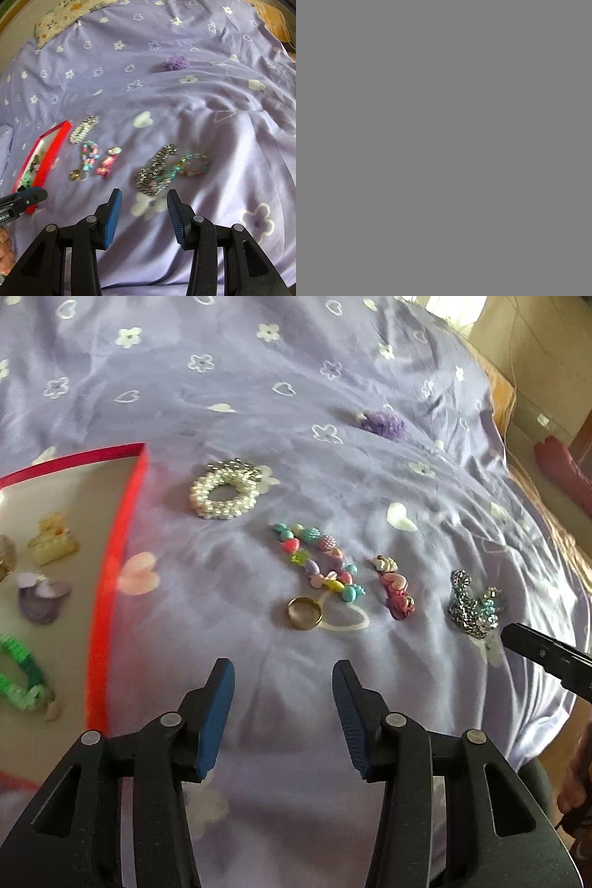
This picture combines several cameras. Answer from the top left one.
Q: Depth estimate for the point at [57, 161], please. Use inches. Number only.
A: 12
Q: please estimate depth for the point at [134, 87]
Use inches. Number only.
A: 14
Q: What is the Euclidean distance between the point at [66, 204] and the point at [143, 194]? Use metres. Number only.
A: 0.13
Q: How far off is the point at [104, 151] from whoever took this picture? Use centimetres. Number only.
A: 24
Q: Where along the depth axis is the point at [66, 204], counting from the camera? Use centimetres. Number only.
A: 18
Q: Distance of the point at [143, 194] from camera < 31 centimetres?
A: yes
